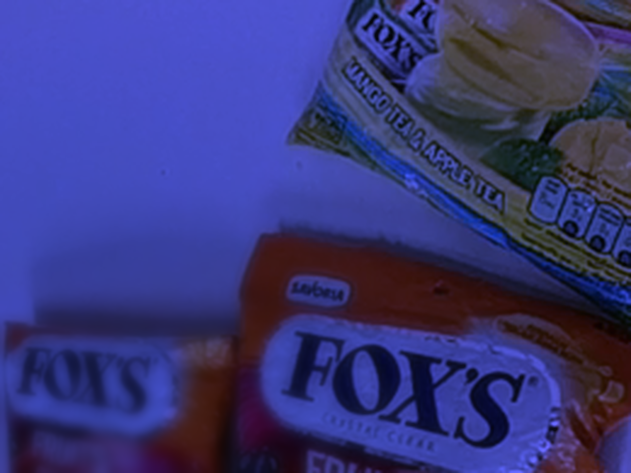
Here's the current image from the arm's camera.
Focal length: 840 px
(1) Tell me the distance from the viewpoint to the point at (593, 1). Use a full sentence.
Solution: Seen from the camera, the point at (593, 1) lies at a depth of 21.1 cm.
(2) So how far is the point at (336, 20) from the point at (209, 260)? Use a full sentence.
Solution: Taking depth into account, the point at (336, 20) and the point at (209, 260) are 9.9 cm apart.
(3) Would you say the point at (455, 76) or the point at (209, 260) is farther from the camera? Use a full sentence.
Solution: In terms of distance to the camera, between the point at (455, 76) and the point at (209, 260) the larger belongs to the point at (209, 260).
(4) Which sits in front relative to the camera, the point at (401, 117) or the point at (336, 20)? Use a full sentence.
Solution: Between the point at (401, 117) and the point at (336, 20), the one more in the foreground is the point at (401, 117).
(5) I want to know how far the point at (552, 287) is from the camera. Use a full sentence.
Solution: The estimated depth of the point at (552, 287) from the camera is 23.0 cm.
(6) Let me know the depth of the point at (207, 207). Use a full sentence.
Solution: The point at (207, 207) has a depth from the camera of 31.1 cm.
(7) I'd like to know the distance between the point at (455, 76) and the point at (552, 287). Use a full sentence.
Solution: From the point at (455, 76) to the point at (552, 287) it is 6.5 cm.
